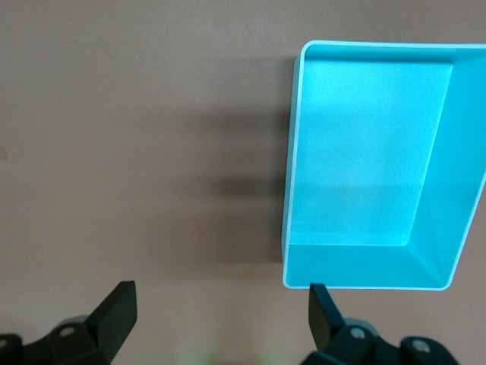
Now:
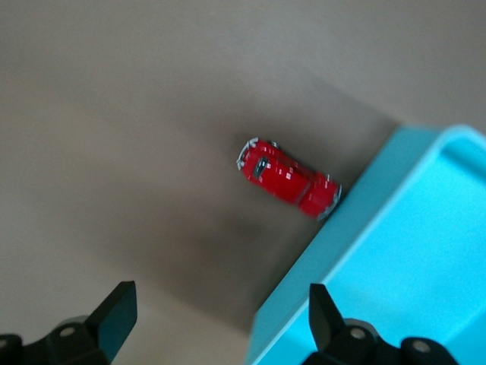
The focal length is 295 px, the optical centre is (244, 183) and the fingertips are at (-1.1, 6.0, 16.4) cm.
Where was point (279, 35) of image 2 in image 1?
[184, 46]
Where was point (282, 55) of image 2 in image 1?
[194, 57]
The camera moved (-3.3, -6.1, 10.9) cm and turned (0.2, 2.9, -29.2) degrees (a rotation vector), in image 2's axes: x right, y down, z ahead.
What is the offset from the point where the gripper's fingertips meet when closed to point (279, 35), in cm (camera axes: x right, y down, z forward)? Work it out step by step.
Match in image 1: (184, 46)
Lens distortion: small
With the camera's turn undone = (184, 46) rotated by (-0.2, -2.9, 29.2) degrees = (244, 31)
Disparity in x = 244 - 279 = -35 px
Pixels from centre = 244 - 244 = 0 px
Depth = (focal length * move right - pixels from centre * move ahead) / disparity = (295 * (-3.3) - 0 * 10.9) / (-35) = (-973.5 - 0) / (-35) = -973.5 / (-35) = 27.8 cm
Right of the camera: about 3.3 cm
Down from the camera: about -14.1 cm
Offset = (right, down, depth) - fingertips = (3.3, -14.1, 27.8) - (-1.1, 6.0, 16.4) = (4.4, -20.1, 11.4) cm
Between the fingers? no
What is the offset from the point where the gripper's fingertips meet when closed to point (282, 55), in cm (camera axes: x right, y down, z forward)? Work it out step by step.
Match in image 1: (194, 57)
Lens distortion: small
With the camera's turn undone = (194, 57) rotated by (-0.2, -2.9, 29.2) degrees = (247, 46)
Disparity in x = 247 - 282 = -35 px
Pixels from centre = 247 - 244 = 3 px
Depth = (focal length * move right - pixels from centre * move ahead) / disparity = (295 * (-3.3) - 3 * 10.9) / (-35) = (-973.5 - 32.7) / (-35) = -1006.2 / (-35) = 28.7 cm
Right of the camera = (x - centre x) * depth / focal length = (282 - 244) * 28.7 / 295 = 3.7 cm
Down from the camera = (y - centre y) * depth / focal length = (55 - 183) * 28.7 / 295 = -12.5 cm
Offset = (right, down, depth) - fingertips = (3.7, -12.5, 28.7) - (-1.1, 6.0, 16.4) = (4.8, -18.5, 12.3) cm
Between the fingers? no
